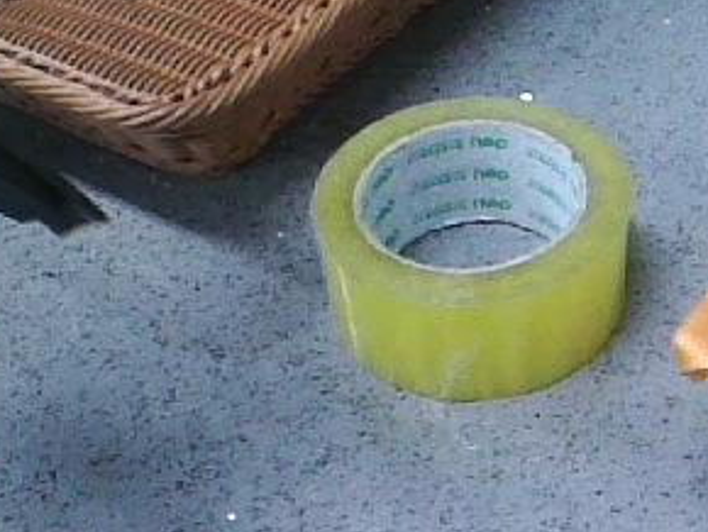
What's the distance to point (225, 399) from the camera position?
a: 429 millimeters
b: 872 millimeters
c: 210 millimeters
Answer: a
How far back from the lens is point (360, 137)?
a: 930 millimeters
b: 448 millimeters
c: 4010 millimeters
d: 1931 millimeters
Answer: b
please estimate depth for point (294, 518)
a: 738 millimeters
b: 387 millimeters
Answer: b
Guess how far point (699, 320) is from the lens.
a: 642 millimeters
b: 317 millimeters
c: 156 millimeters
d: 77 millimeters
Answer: b
